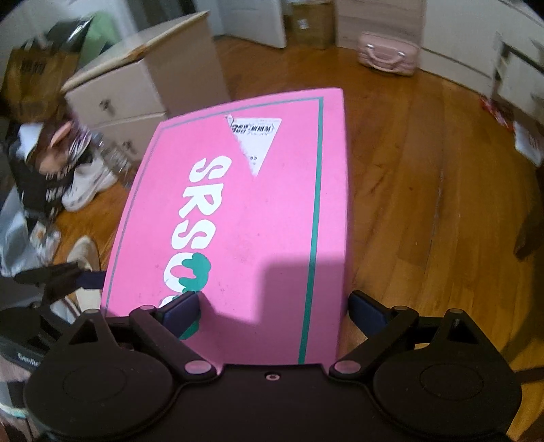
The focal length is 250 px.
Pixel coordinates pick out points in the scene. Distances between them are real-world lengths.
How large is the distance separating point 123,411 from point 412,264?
1.606 feet

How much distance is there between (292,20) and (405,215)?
1118 millimetres

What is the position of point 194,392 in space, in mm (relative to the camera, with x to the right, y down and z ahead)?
(-18, 36, 48)

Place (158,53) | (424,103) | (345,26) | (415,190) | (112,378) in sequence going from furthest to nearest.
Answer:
1. (345,26)
2. (424,103)
3. (415,190)
4. (158,53)
5. (112,378)

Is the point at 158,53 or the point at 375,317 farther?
the point at 158,53

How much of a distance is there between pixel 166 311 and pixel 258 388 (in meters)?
0.060

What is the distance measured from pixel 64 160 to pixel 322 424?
0.850m

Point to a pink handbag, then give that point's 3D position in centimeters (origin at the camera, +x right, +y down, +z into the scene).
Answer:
(388,54), at (45.4, -71.3, 74.0)

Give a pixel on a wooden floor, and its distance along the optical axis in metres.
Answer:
(425, 190), 0.506 metres

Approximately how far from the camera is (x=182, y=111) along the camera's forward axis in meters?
0.524

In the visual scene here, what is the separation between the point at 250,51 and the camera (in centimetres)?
108.0

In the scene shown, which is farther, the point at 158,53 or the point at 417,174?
the point at 417,174

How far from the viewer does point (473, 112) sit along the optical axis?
65.9 cm

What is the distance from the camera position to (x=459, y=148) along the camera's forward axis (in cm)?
56.7

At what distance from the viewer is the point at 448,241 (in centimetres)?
43.6

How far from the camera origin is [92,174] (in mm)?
615

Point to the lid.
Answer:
[252, 218]

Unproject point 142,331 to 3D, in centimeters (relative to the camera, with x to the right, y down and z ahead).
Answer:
(-4.2, 3.0, 7.0)

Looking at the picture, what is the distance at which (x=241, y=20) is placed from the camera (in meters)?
1.095

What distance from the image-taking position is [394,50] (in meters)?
0.712
